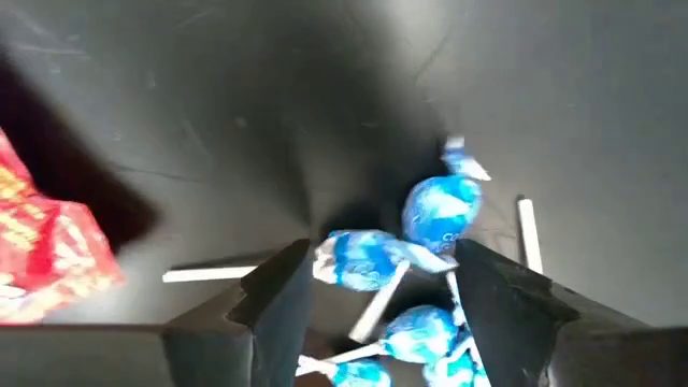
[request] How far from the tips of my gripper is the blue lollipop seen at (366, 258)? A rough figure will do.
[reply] 0.01 meters.
